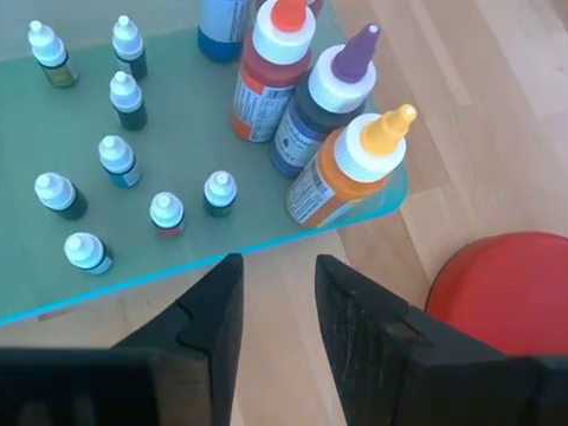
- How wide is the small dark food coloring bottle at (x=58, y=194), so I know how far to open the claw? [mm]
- 18 mm
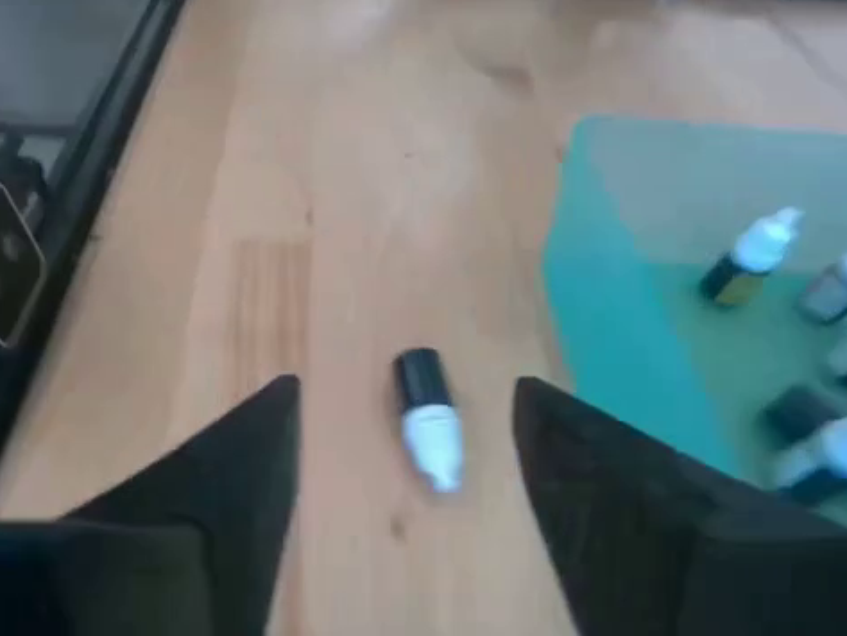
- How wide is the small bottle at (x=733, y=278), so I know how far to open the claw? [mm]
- 17 mm
